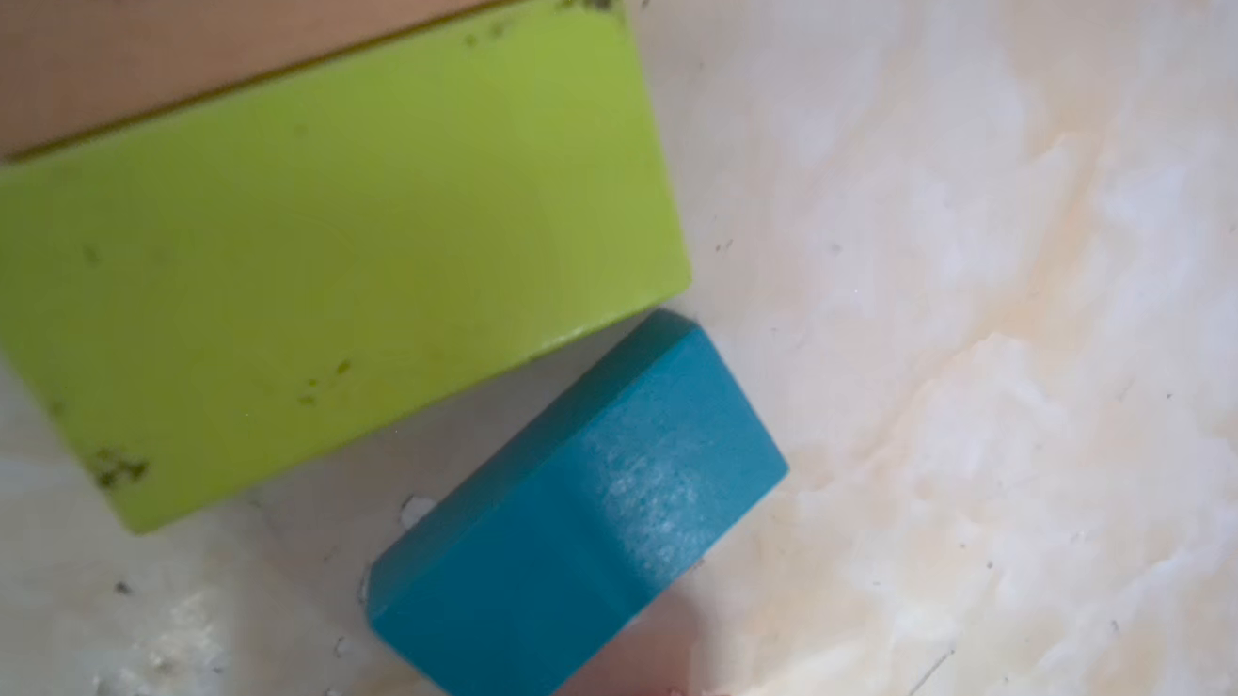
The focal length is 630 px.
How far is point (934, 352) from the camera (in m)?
0.104
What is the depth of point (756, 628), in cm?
10.8
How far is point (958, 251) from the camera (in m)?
0.100
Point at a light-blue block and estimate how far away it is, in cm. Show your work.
Position in the image: (609, 496)
Endpoints: (419, 669), (734, 380)
Apparent size = sqrt((734 - 419)**2 + (669 - 380)**2) = 427 px
Actual size ~ 5.0 cm
Distance = focal length * actual size / apparent size = 630 * 5.0 / 427 = 7.4 cm
